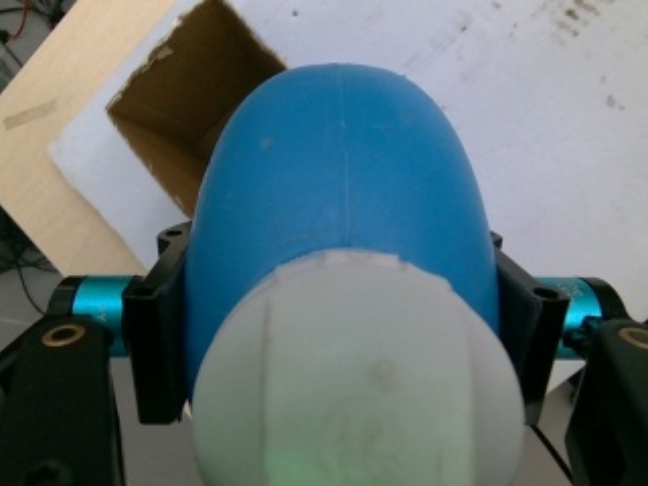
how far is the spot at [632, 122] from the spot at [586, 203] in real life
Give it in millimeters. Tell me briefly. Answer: Straight-line distance, the spot at [586, 203] to the spot at [632, 122]: 76mm.
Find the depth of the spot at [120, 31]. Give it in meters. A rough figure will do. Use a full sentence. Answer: Seen from the camera, the spot at [120, 31] lies at a depth of 0.43m.
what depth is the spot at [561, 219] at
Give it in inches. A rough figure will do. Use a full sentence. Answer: The z-distance from the camera to the spot at [561, 219] is 16in.
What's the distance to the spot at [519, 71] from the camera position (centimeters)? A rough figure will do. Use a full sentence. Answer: From where the picture was taken, the spot at [519, 71] is about 39cm away.
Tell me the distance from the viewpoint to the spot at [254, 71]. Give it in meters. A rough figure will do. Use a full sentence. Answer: The spot at [254, 71] appears at a camera distance of 0.36m.
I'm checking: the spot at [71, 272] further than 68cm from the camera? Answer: No
